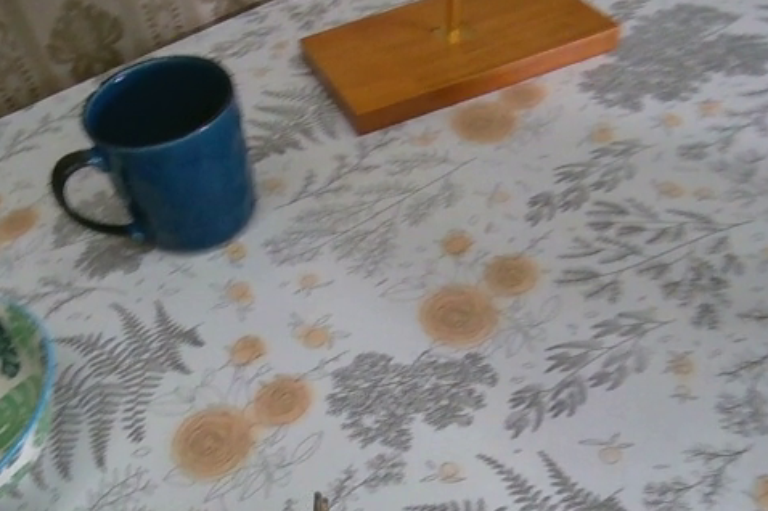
Width-wise, the dark blue mug at 182,166 comes in at 106 mm.
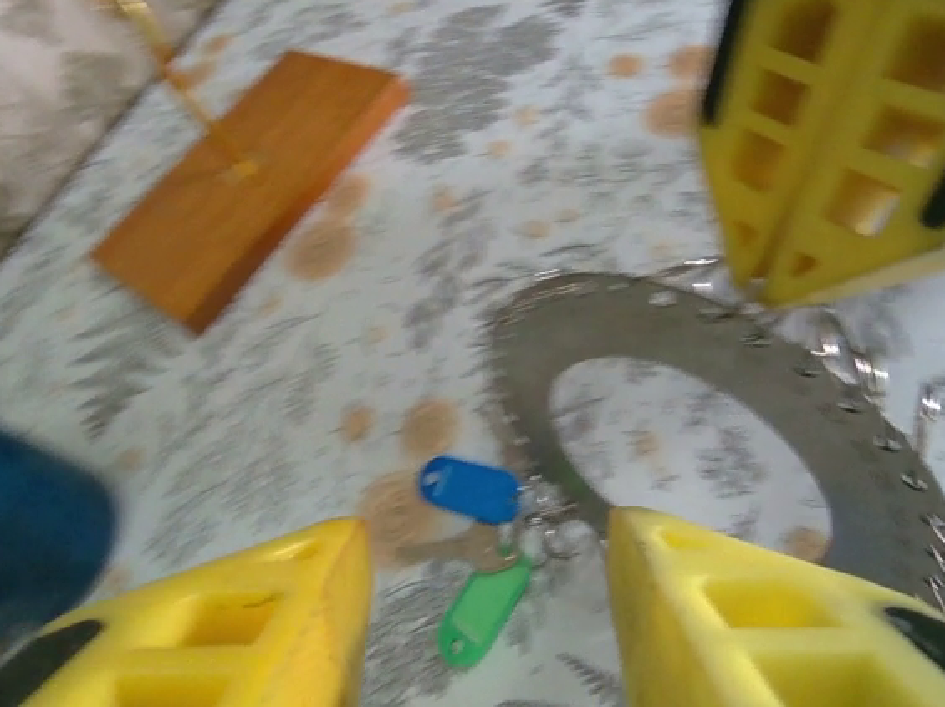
Width-wise, the blue tag at 465,488 comes in at 22 mm.
